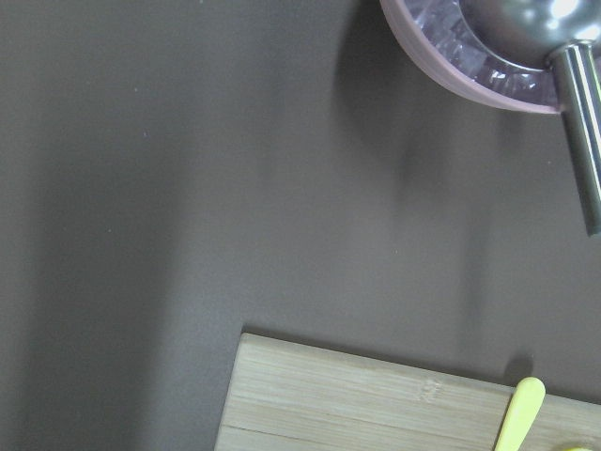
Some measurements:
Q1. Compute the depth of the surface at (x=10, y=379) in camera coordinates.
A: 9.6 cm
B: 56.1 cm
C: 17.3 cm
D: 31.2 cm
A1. D

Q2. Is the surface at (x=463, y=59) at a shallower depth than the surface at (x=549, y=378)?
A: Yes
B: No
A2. A

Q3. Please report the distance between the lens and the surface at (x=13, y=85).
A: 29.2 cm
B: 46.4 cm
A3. A

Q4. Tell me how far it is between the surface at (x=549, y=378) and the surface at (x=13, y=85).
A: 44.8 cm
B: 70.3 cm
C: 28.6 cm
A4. A

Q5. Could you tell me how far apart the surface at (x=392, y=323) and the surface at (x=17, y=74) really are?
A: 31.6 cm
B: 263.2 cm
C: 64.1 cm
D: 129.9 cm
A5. A

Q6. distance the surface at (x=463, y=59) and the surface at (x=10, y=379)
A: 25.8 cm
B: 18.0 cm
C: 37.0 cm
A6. C

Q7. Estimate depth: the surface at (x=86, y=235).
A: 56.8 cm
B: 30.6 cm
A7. B

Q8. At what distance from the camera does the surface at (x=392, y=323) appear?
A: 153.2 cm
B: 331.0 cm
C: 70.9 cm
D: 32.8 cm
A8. D

